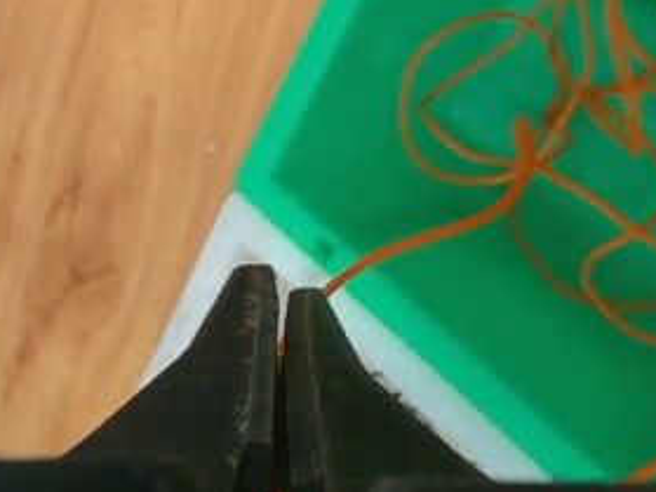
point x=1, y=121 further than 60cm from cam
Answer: no
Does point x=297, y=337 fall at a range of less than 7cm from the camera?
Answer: no
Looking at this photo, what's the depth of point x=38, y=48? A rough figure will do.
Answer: The camera's distance to point x=38, y=48 comes out to 45cm.
